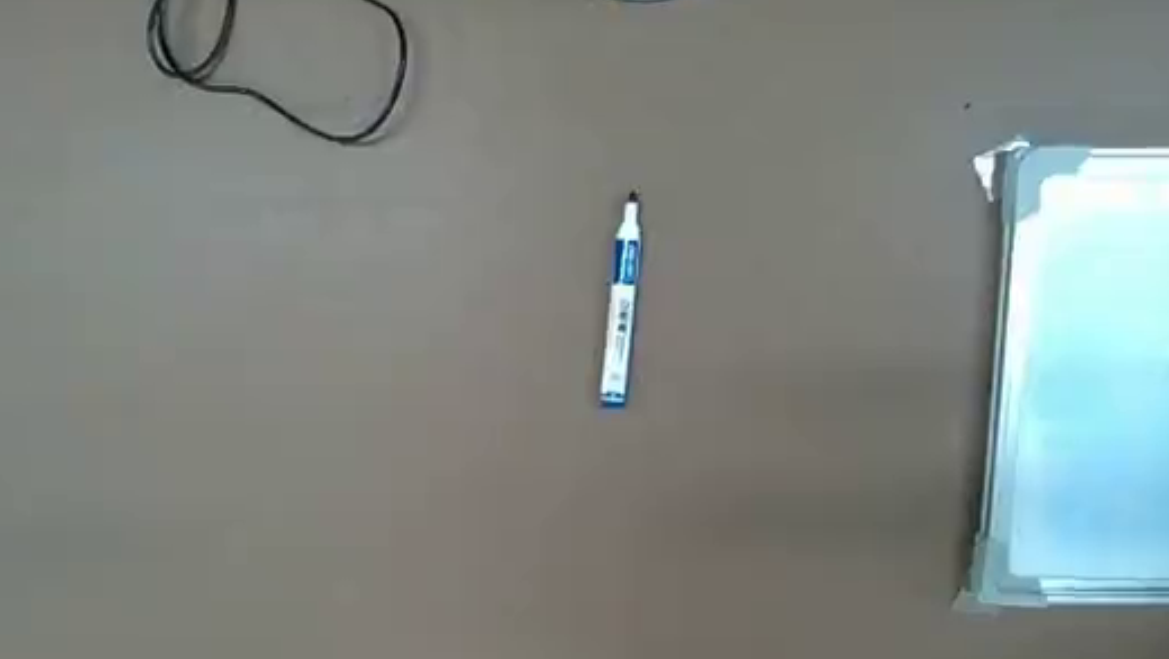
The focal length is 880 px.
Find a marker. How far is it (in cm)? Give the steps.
Location: (628, 237)
Endpoints: (612, 406), (632, 191)
Size in the image = sqrt((632 - 612)**2 + (406 - 191)**2) = 216 px
Real size ~ 13.8 cm
Distance = focal length * real size / size in the image = 880 * 13.8 / 216 = 56.2 cm
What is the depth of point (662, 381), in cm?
57.4
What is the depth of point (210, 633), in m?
0.610
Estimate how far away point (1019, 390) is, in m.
0.560
